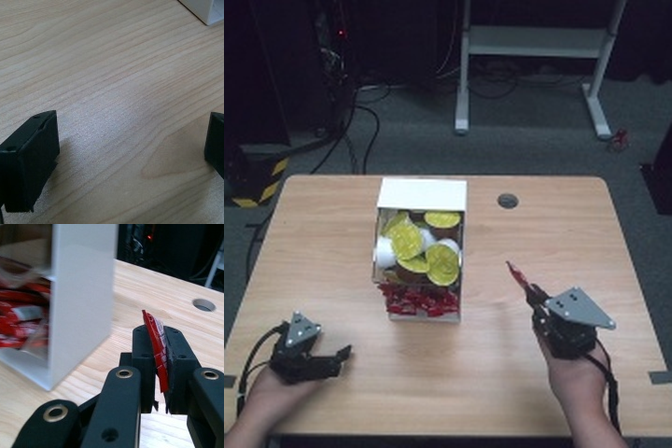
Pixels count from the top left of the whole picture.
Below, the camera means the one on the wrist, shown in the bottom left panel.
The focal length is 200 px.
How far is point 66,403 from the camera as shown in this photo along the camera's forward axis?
0.207ft

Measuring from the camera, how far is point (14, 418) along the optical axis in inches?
8.64

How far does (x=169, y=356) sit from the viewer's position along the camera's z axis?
8.3 cm

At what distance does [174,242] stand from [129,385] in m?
1.571

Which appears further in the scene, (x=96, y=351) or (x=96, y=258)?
(x=96, y=351)

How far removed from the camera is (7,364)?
274 millimetres

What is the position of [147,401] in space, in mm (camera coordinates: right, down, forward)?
(15, 27, 82)

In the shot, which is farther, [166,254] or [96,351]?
[166,254]

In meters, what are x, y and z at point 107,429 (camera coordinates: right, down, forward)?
(-0.001, 0.024, 0.051)

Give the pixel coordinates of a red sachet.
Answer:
(156, 351)

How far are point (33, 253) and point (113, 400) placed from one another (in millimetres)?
146

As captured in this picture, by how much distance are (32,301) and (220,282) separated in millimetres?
2042

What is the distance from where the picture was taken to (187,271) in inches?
57.77

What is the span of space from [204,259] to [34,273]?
1.786 m

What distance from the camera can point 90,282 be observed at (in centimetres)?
22.1

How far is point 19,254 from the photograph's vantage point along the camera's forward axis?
15.7 centimetres

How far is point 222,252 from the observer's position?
4.837 feet

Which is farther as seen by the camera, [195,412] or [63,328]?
[63,328]
